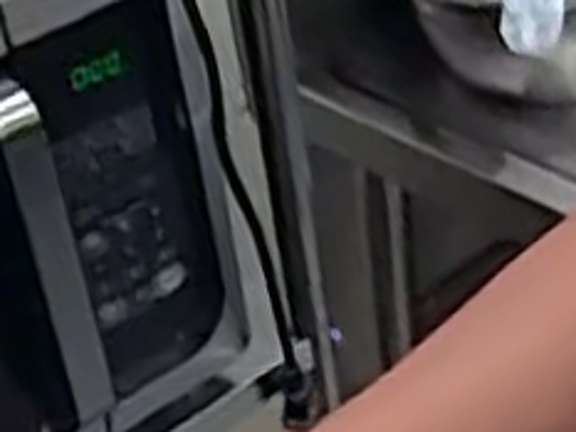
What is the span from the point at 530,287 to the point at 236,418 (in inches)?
18.64

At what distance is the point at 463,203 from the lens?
1366 mm

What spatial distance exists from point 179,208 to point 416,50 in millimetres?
452

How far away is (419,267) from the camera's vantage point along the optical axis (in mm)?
1361

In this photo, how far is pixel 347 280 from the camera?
49.53 inches

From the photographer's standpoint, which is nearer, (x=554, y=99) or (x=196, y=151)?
(x=196, y=151)

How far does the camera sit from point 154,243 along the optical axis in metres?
0.812

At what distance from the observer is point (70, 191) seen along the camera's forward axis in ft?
2.499

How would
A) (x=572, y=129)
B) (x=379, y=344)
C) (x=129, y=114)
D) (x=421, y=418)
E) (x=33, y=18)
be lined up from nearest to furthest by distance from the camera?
(x=421, y=418) → (x=33, y=18) → (x=129, y=114) → (x=572, y=129) → (x=379, y=344)

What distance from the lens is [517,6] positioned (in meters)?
1.086

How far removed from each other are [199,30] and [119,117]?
0.060 m

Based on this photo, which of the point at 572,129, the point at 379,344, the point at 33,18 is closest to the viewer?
the point at 33,18

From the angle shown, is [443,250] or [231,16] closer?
[231,16]

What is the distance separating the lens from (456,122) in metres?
1.177

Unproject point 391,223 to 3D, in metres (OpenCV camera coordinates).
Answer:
(0.087, 0.006, 1.300)

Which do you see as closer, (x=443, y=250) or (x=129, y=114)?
(x=129, y=114)

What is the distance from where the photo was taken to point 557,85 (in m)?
1.185

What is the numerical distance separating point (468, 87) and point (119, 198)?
48.0 centimetres

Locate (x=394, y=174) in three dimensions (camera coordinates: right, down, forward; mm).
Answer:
(87, -35, 1268)

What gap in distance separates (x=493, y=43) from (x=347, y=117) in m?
0.126

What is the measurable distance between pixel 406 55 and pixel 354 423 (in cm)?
83.6

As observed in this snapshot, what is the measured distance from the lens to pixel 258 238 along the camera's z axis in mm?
881

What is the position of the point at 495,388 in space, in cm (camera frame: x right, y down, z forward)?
(5.6, 4.7, 41.7)
